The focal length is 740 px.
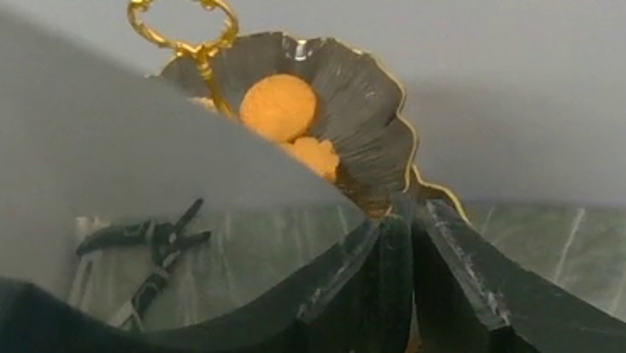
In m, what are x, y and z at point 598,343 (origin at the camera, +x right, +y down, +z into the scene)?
(0.028, 0.016, 0.073)

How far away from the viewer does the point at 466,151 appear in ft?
1.856

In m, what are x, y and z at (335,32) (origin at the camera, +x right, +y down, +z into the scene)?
(0.016, -0.100, 0.504)

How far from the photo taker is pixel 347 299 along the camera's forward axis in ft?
0.345

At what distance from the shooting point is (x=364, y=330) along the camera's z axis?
0.115 m

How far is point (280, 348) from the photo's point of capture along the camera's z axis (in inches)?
3.12

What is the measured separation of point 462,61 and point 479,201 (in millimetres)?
148

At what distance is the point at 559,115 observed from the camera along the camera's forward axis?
514 millimetres

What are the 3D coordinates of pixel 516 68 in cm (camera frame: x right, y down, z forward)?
(13.8, -7.3, 49.0)

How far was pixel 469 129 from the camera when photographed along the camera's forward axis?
1.787ft

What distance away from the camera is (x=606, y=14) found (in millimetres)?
441

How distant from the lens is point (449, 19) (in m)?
0.472

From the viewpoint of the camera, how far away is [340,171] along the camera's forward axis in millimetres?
337
